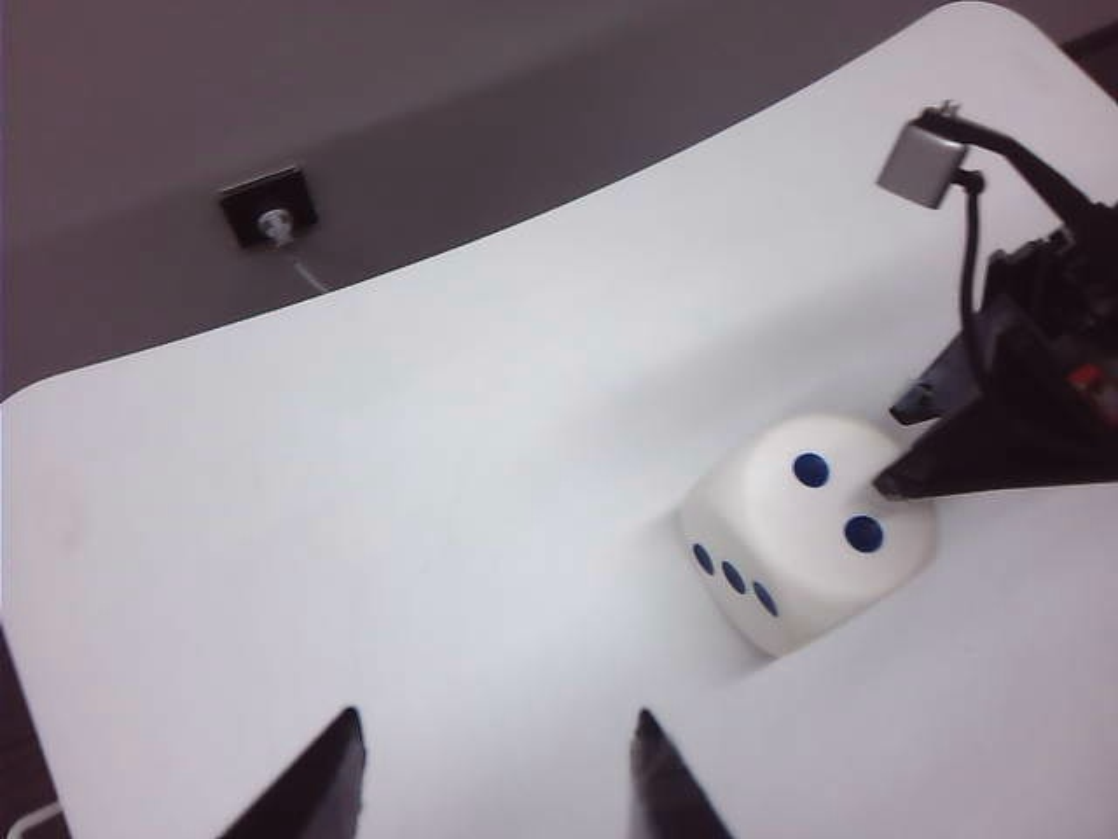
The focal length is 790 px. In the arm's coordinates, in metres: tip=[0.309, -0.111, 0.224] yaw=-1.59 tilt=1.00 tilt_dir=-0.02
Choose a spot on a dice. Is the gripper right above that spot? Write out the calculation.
Dice: at (793, 537)
Spot straight below the gripper: (539, 822)
Error right in the picture ≈ 0.096 m
Error up in the picture ≈ 0.099 m
Picture right, in the arm's axes = (cos(yaw), sin(yaw)) = (cos(-1.59), sin(-1.59)) = (-0.019, -1.000)
Picture up, in the arm's axes = (-sin(yaw), cos(yaw)) = (1.000, -0.019)
Move = error right * picture right + error up * picture up = 0.096 * (-0.019, -1.000) + 0.099 * (1.000, -0.019) = (0.097, -0.098) m
Goal = tip + move = (0.309, -0.111) + (0.097, -0.098) = (0.406, -0.209) m
Length of the move = sqrt(0.097^2 + (-0.098)^2) = 0.138 m
Lined up (within 0.02 m)? 0.138 >= 0.02, so no
